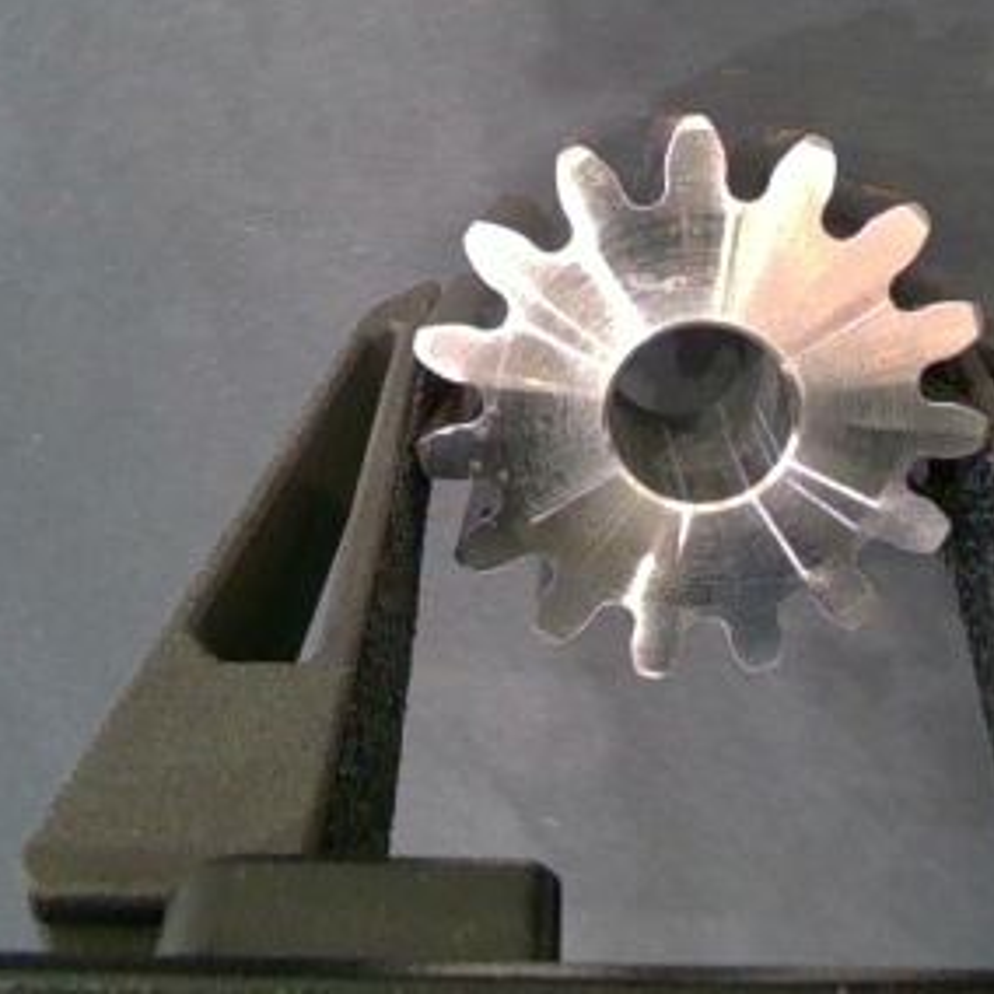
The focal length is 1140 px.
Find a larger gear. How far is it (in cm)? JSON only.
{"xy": [701, 432], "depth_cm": 12.5}
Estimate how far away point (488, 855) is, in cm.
18.2
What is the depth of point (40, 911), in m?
0.064
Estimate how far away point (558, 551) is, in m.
0.104
